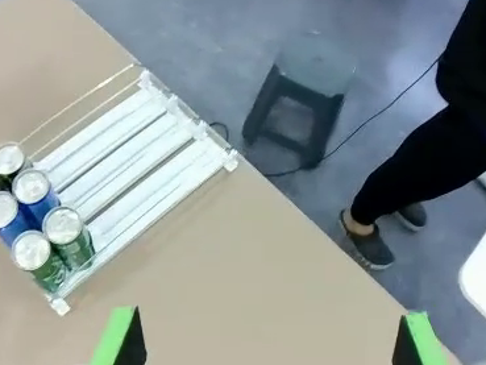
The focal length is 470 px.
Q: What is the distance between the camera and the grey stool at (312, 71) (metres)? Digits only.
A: 1.532
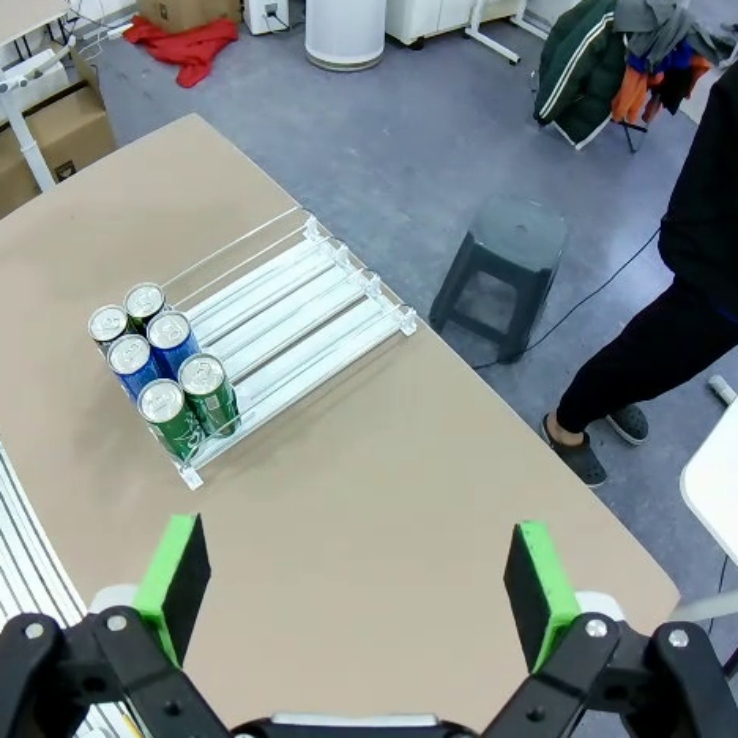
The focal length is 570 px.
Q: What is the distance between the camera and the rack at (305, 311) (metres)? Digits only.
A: 0.805
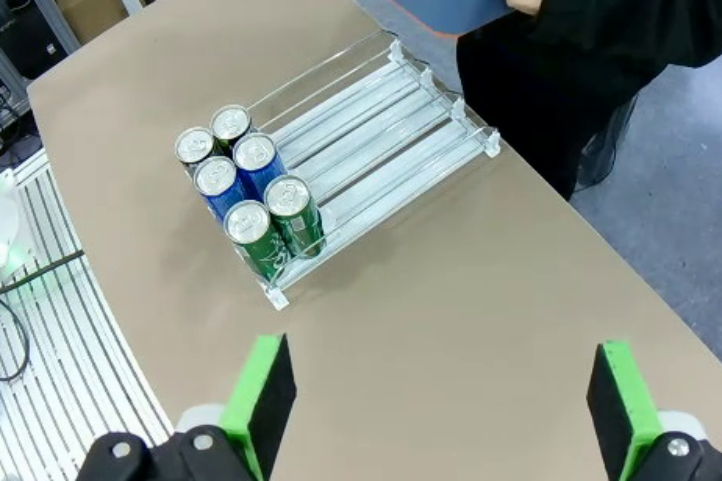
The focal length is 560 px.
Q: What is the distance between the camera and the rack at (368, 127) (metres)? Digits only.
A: 0.810
